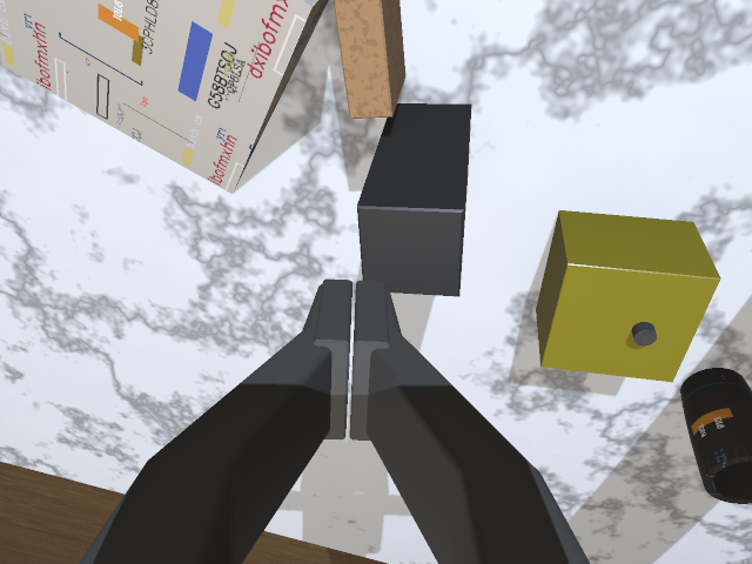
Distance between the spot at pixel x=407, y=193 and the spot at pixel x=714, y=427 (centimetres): 25.4
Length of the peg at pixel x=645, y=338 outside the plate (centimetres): 0.6
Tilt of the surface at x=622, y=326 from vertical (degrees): 90
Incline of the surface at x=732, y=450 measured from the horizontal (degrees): 90
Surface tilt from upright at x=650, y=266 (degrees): 1
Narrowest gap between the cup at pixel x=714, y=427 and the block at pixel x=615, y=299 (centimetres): 5.1
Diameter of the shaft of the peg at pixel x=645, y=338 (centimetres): 1.1
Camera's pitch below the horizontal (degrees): 51
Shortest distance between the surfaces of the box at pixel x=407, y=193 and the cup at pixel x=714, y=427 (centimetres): 20.4
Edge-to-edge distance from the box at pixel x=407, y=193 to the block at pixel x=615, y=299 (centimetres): 5.5
